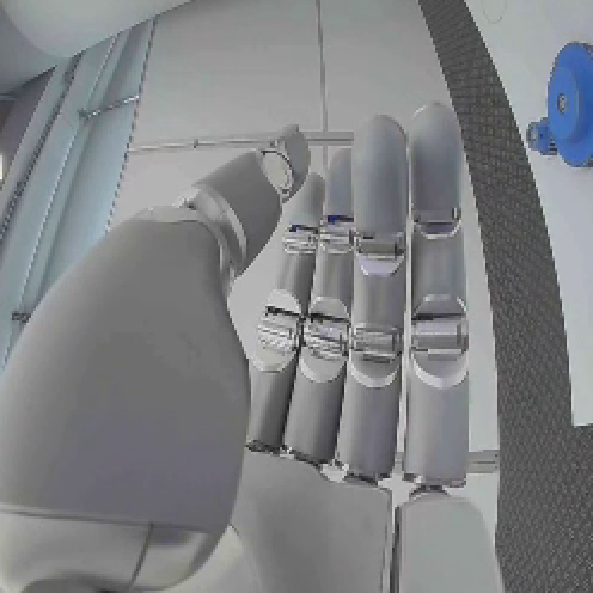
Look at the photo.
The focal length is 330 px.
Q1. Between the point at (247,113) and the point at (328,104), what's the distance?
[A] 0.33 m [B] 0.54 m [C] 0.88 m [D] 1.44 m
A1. A

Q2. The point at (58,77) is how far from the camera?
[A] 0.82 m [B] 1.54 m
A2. B

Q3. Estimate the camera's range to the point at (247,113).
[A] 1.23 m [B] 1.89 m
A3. A

